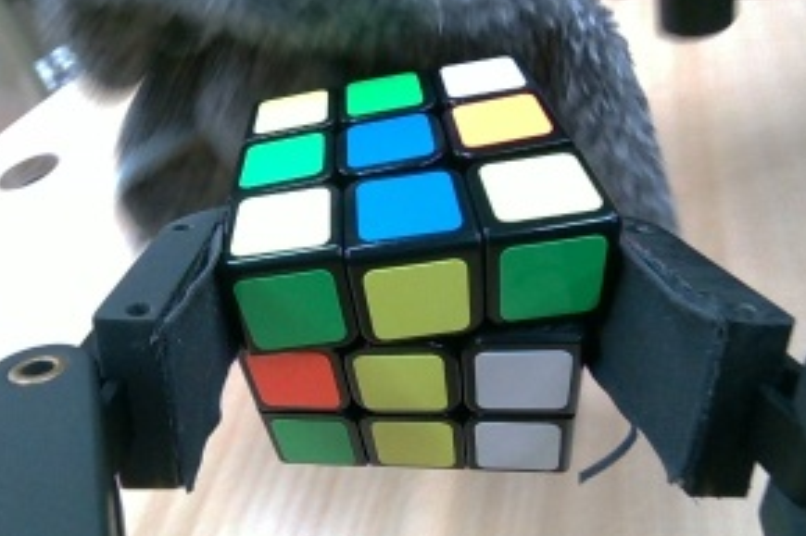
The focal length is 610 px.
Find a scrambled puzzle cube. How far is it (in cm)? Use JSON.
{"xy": [426, 223], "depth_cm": 7.7}
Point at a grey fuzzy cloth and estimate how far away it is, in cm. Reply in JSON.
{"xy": [226, 9], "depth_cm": 13.0}
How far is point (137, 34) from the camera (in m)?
0.139
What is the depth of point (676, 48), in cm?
36.6
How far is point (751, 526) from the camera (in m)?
0.163
